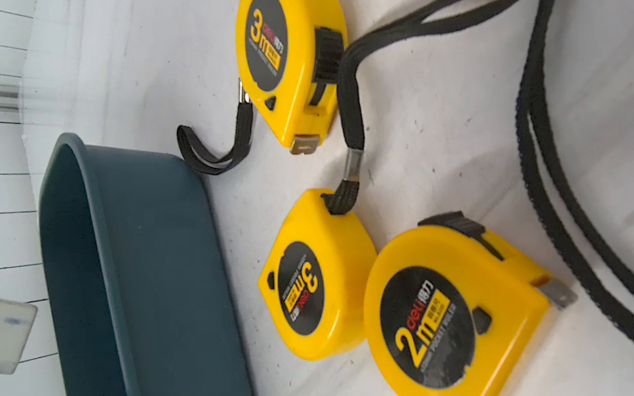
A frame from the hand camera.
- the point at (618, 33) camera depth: 10.3 centimeters
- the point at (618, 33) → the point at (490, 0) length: 4.2 centimeters
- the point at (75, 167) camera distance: 31.4 centimeters
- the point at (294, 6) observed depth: 17.1 centimeters
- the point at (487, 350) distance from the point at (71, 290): 34.8 centimeters
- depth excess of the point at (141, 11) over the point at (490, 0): 23.5 centimeters
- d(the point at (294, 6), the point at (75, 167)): 20.5 centimeters
